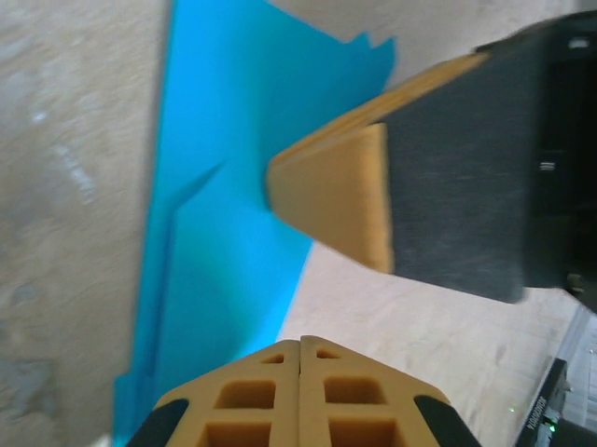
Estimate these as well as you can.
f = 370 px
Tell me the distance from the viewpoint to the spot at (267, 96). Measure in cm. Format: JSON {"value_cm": 10.4}
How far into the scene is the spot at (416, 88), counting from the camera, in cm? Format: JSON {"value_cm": 9.3}
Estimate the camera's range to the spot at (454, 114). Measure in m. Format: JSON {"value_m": 0.074}
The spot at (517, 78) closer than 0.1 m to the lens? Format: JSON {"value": true}
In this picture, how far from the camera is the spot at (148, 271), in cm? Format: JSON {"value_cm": 8.7}
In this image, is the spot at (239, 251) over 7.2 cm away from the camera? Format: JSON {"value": true}
